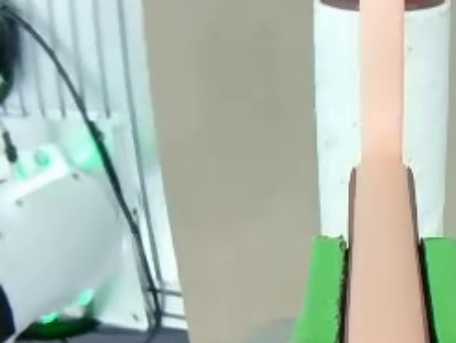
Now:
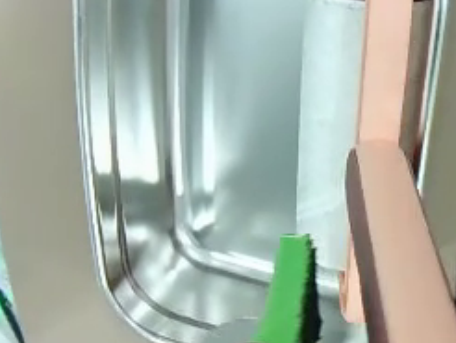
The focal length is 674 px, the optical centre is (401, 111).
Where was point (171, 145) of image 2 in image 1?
out of view
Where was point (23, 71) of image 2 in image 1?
out of view
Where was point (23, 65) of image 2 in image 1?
out of view
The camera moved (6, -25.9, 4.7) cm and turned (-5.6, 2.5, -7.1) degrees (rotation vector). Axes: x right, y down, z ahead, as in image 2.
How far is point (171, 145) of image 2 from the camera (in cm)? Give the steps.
In image 1: out of view, so can't triangulate
Estimated depth ~ 28.4 cm
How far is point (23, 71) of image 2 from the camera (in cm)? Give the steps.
In image 1: out of view, so can't triangulate
Estimated depth ~ 29.7 cm
